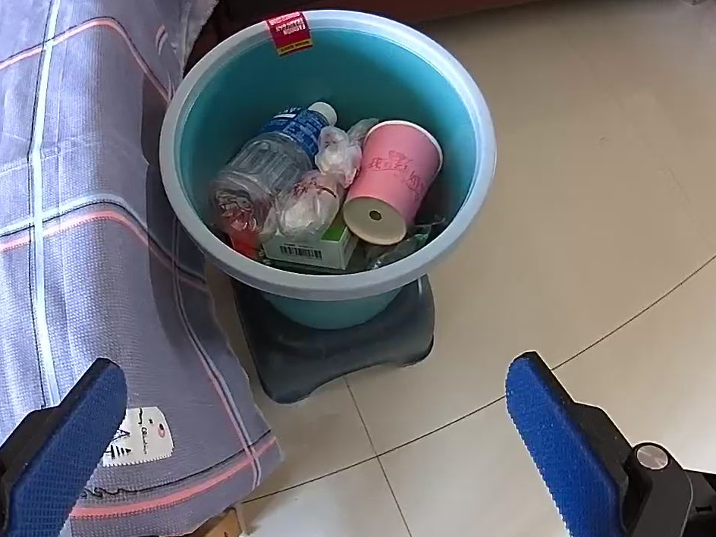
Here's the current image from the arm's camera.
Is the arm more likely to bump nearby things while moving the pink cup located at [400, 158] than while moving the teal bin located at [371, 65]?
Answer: no
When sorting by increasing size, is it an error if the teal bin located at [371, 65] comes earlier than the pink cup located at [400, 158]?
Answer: yes
